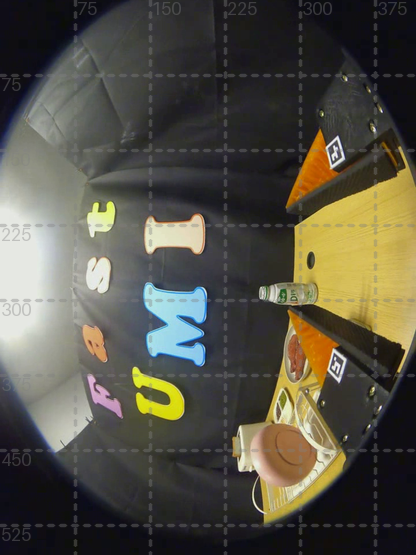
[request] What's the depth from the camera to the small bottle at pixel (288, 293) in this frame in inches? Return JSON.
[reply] {"estimate_in": 18.2}
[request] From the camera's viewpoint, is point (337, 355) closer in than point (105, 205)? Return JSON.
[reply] {"estimate": true}
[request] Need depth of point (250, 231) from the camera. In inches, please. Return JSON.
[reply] {"estimate_in": 27.8}
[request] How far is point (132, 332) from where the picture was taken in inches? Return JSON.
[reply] {"estimate_in": 31.2}
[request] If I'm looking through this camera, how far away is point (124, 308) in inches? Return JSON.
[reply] {"estimate_in": 31.2}
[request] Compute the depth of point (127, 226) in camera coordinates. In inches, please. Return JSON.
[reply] {"estimate_in": 30.4}
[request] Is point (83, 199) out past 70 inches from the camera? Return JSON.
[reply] {"estimate": false}
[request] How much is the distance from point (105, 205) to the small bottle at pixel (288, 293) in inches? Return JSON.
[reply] {"estimate_in": 39.1}
